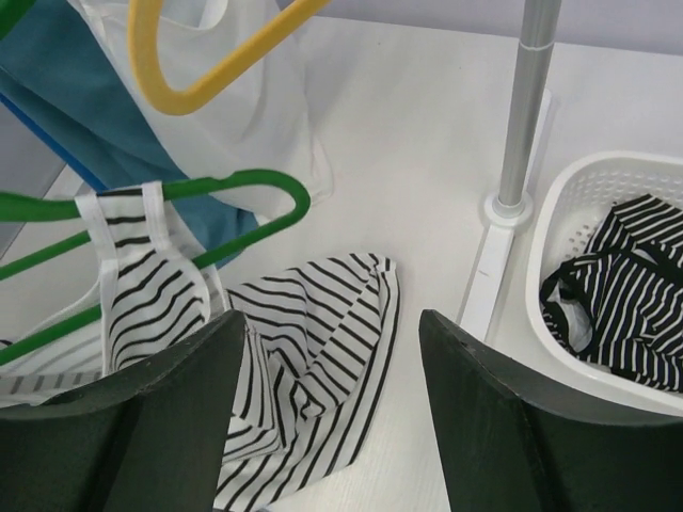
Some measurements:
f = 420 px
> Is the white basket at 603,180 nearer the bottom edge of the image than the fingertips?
No.
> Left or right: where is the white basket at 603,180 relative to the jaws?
From what I can see, right.
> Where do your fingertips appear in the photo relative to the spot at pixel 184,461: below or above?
In the photo, the fingertips are above the spot at pixel 184,461.
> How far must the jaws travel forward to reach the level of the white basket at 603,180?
Roughly 27.5 cm ahead of the tips.
